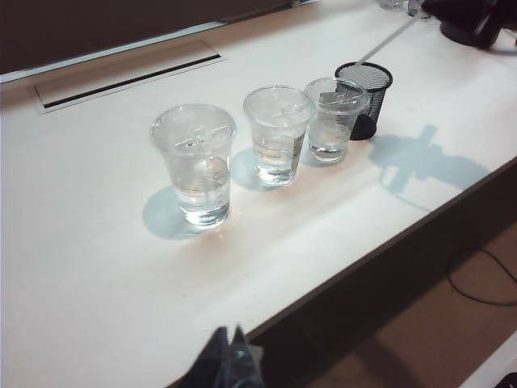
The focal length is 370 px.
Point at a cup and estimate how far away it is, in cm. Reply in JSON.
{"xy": [192, 135], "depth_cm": 40.5}
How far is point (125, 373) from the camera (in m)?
0.373
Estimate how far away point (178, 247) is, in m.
0.479
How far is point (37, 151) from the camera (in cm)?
60.1
